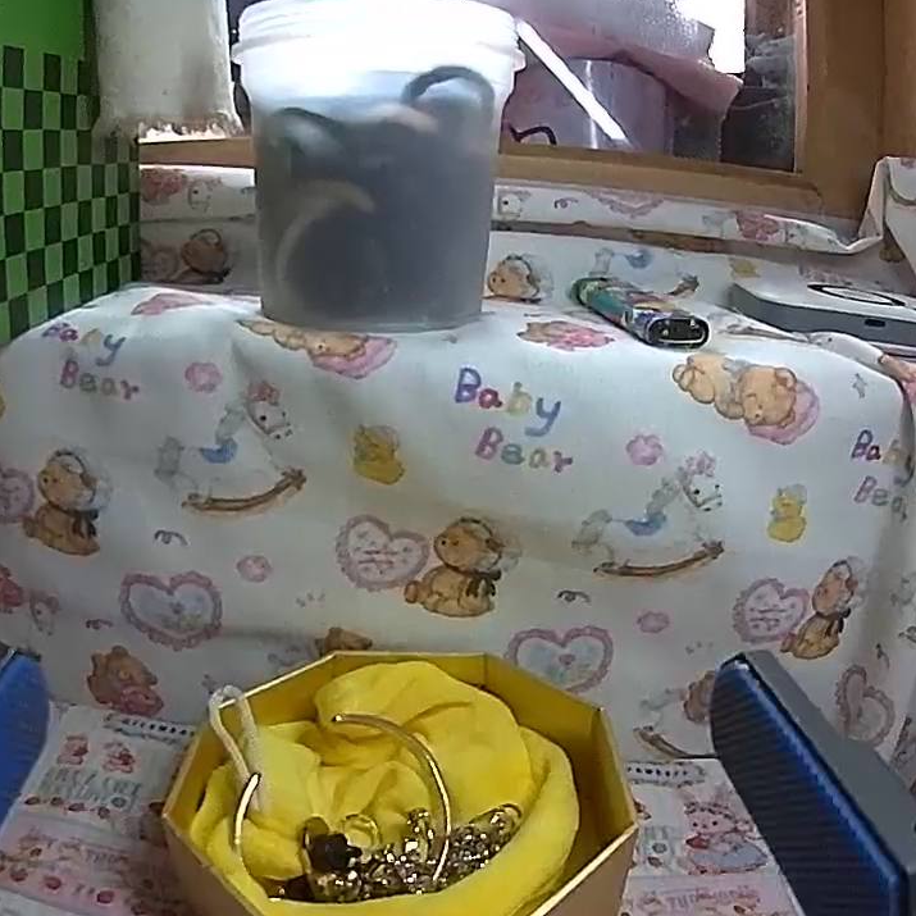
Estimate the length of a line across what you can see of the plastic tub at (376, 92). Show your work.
Physical span ≈ 7.6 cm
Edges: (255, 161), (495, 161)
Span in pixels = 495 - 255 = 240 px
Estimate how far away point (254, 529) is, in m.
0.25
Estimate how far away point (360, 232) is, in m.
0.23
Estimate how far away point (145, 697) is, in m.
0.27
